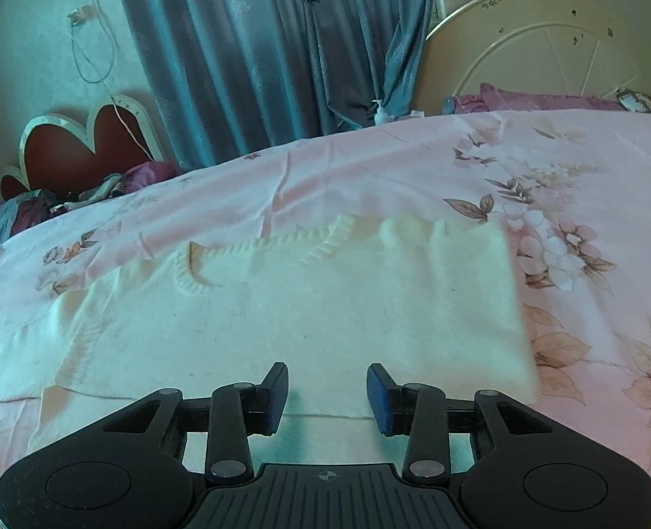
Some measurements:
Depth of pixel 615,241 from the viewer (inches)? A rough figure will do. Approx. 9in
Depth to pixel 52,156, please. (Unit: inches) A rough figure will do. Approx. 57in
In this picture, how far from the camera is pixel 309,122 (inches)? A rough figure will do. Approx. 56in
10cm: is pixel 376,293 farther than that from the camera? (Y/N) Y
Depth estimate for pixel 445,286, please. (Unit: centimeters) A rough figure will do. Approx. 23cm
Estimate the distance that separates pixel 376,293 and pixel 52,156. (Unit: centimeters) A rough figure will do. Approx. 214cm
